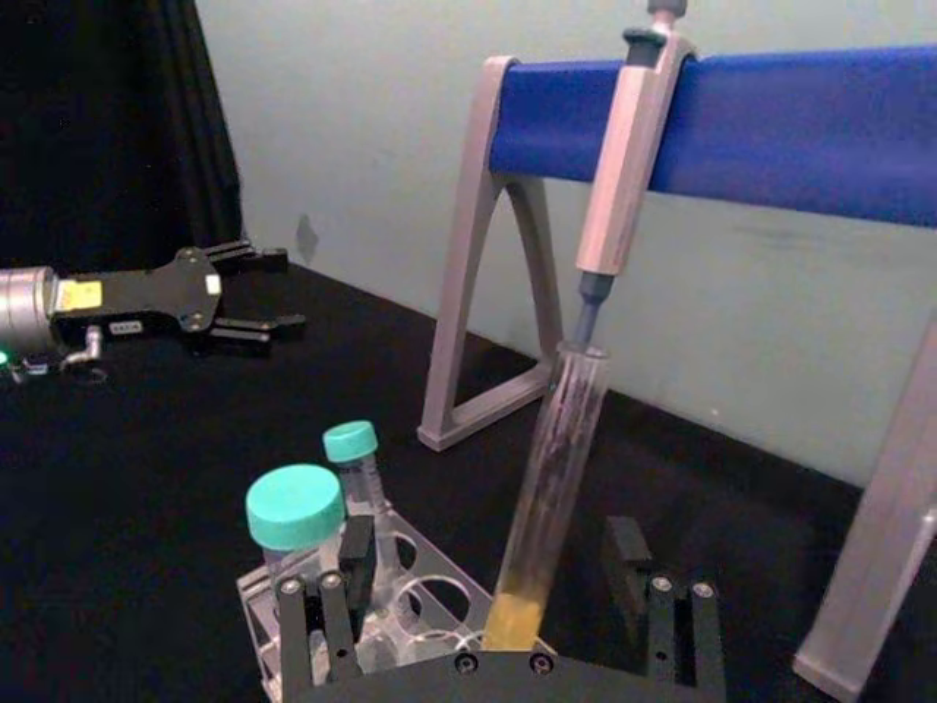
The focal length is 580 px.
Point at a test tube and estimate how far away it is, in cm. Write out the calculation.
Pixel: (571, 409)
Edges: (521, 493), (572, 507)
Size in the image = √((572 - 521)² + (507 - 493)²) = 53 px
Actual size ≈ 1.7 cm
Depth = focal length · actual size / size in the image = 580 · 1.7 / 53 = 18.6 cm
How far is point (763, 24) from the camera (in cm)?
35.1
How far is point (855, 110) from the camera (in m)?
0.24
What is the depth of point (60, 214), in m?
0.83
